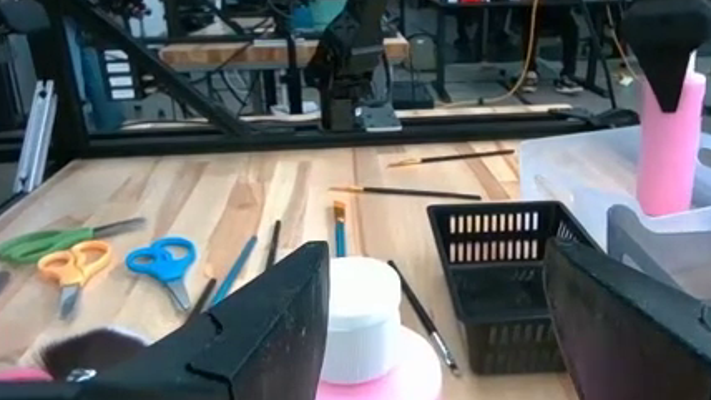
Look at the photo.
[INFO] the black basket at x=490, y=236 separation from fingertips: 13.6 inches
